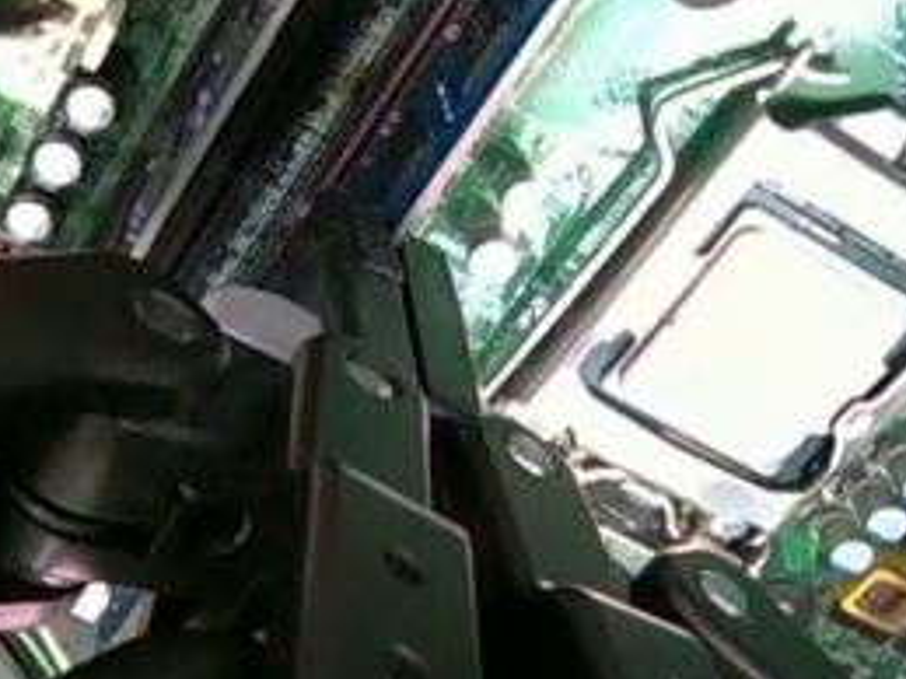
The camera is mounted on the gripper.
Q1. What's the actual width across the square silver processor at 778,306? Round it.
A1. It measures about 6 cm.

